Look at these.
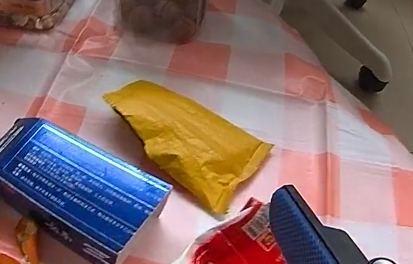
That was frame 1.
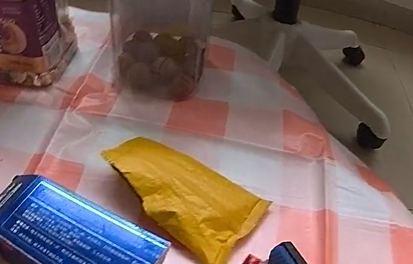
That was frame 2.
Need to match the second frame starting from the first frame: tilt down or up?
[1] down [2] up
2
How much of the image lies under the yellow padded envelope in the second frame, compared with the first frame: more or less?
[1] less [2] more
1
